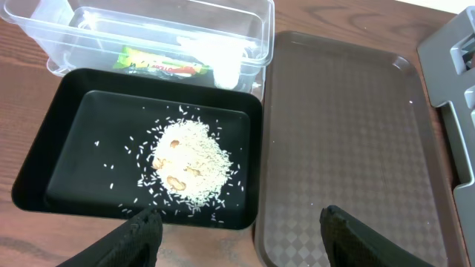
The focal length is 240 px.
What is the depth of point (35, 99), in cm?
33.5
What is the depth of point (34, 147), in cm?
27.2
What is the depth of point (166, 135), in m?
0.34
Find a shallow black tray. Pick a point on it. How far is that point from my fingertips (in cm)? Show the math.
Where the fingertips would meet: at (237, 219), depth ~ 9.5 cm
Shallow black tray: at (109, 104), depth ~ 34.7 cm
Ahead = object depth - fingertip depth = 34.7 - 9.5 = 25.2 cm
Right of the fingertips ~ -18.7 cm
Down from the fingertips ~ -7.6 cm
Straight-line distance = sqrt(ahead**2 + right**2 + down**2) = sqrt(25.2**2 + (-18.7)**2 + (-7.6)**2) = 32.3 cm
